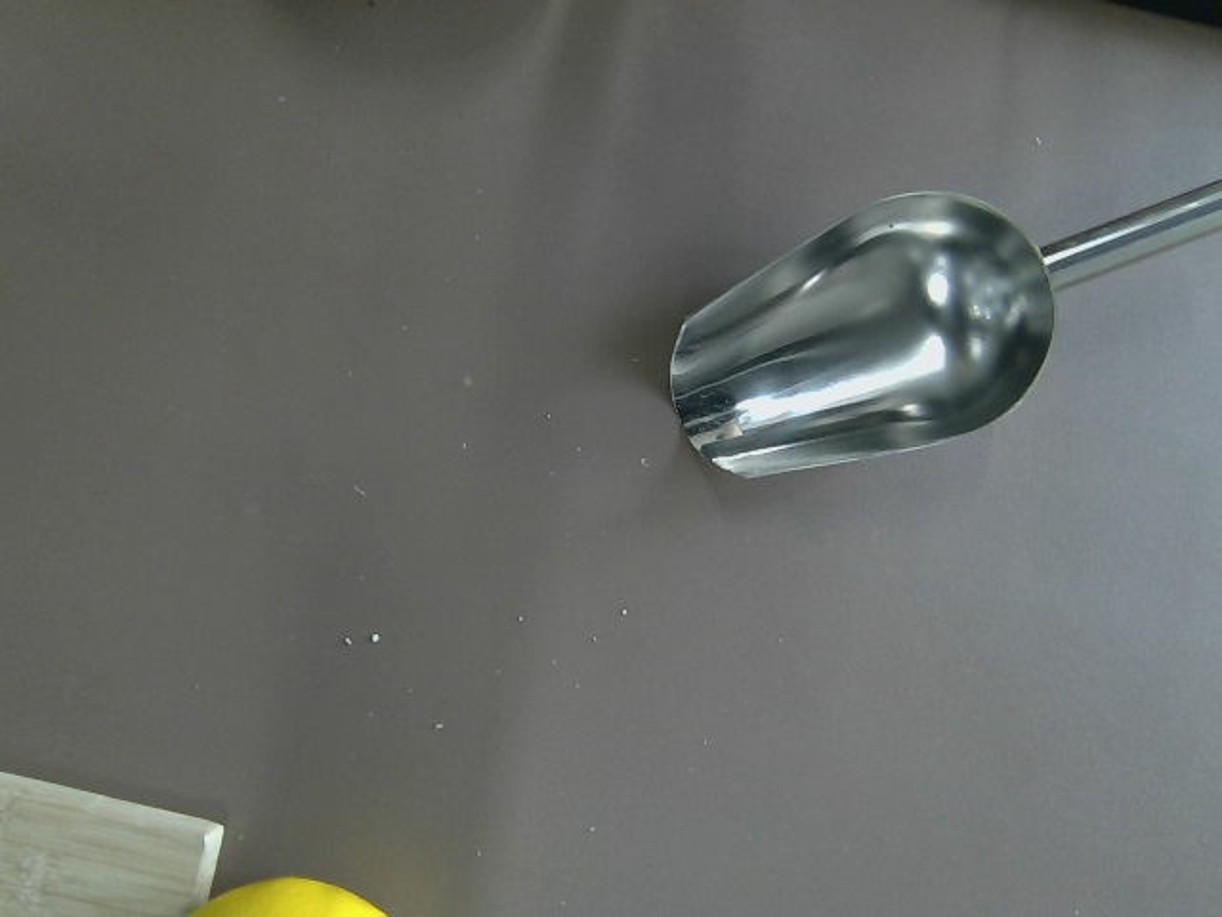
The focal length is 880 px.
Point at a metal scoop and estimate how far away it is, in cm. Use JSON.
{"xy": [871, 335], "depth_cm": 34.6}
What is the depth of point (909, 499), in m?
0.369
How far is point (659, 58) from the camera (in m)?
0.387
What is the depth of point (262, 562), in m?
0.363
